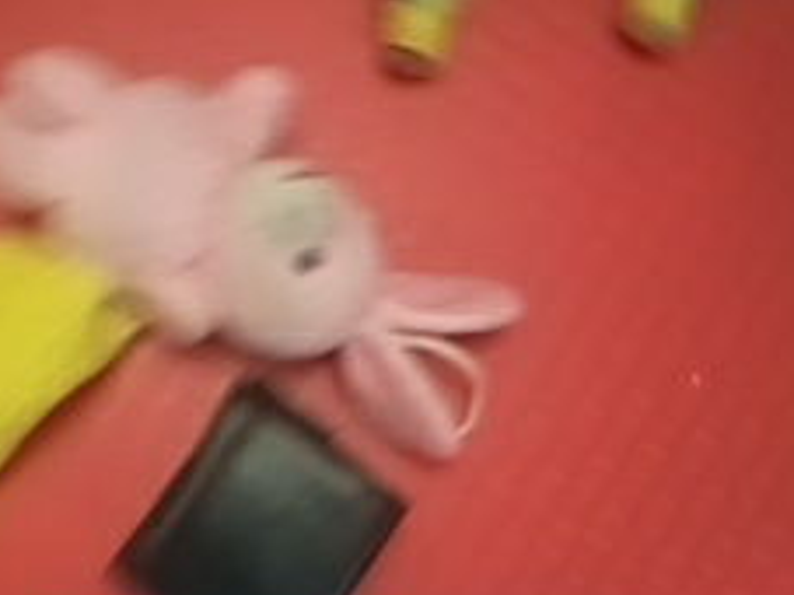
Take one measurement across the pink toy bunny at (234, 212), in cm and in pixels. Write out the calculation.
Physical span ≈ 10.9 cm
Edges: (35, 57), (482, 405)
Span in the image = √((482 - 35)² + (405 - 57)²) = 566 px
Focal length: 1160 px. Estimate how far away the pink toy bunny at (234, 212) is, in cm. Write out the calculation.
Distance from the camera = focal length · physical span / span in the image = 1160 · 10.9 / 566 = 22.3 cm
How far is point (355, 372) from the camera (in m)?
0.223
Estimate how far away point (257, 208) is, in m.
0.203
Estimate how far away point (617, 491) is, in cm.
24.3
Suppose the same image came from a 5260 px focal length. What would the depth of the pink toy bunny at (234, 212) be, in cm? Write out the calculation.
Distance from the camera = focal length · physical span / span in the image = 5260 · 10.9 / 566 = 101.3 cm
